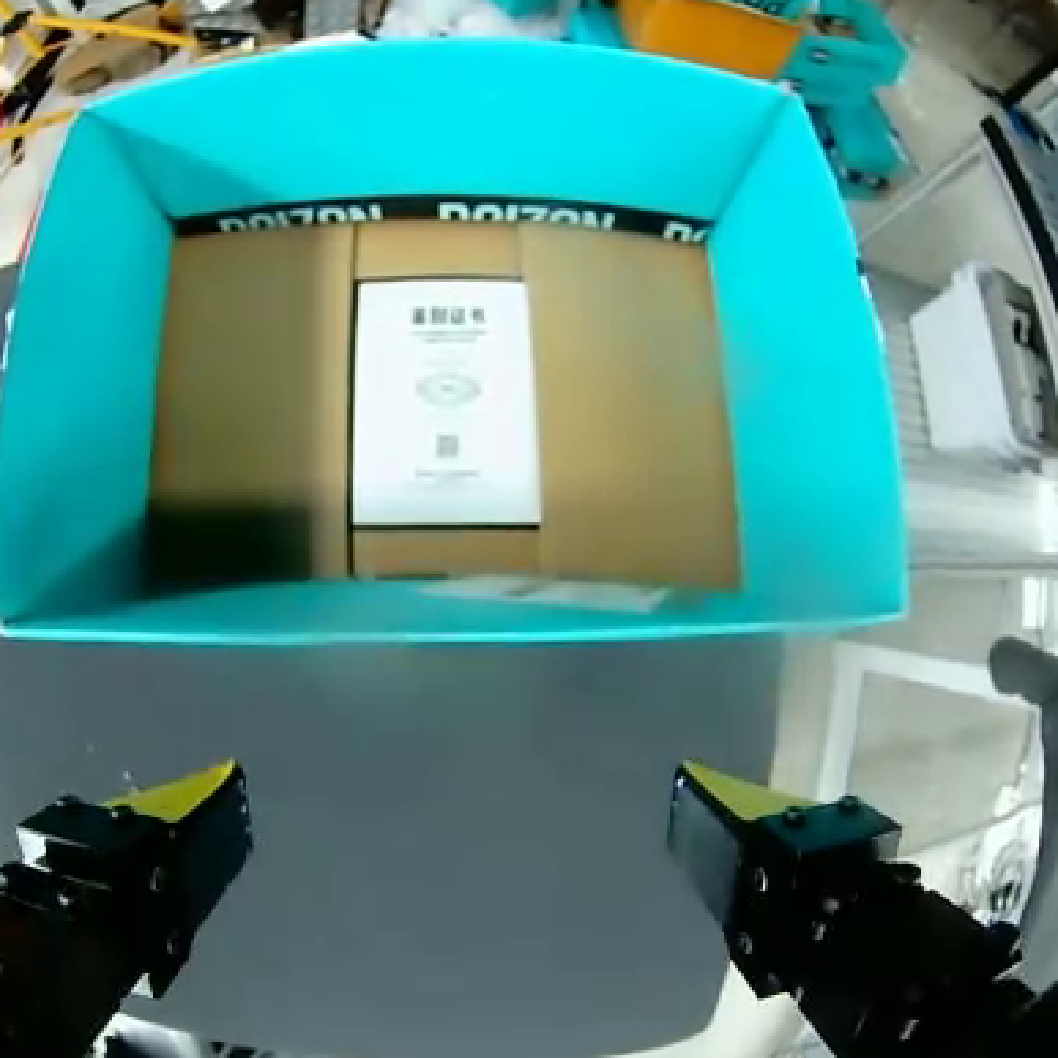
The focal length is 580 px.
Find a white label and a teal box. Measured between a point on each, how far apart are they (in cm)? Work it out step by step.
White label: pixel (446, 452), depth ≈ 34.7 cm
Teal box: pixel (184, 151), depth ≈ 24.8 cm
Offset across the image ≈ 23.9 cm
Depth offset = 34.7 - 24.8 = 9.9 cm
Straight-line distance = √(offset across the image² + depth offset²) = √(23.9² + 9.9²) = 25.9 cm
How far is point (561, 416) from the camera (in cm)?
34.6
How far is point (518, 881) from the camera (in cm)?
35.2
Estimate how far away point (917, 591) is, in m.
1.019
